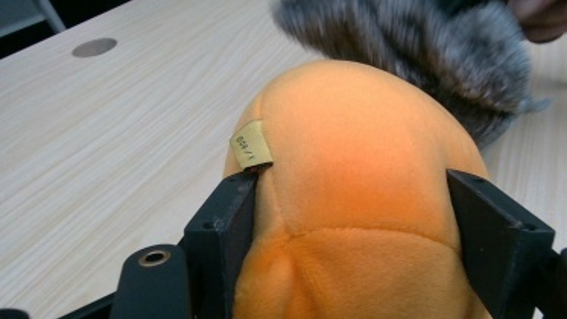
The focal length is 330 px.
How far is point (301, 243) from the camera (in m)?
0.079
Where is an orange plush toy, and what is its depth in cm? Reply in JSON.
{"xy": [357, 217], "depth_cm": 8.0}
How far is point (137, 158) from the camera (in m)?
0.251
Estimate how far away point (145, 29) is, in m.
0.418
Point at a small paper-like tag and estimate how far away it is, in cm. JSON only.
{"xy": [250, 145], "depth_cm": 9.2}
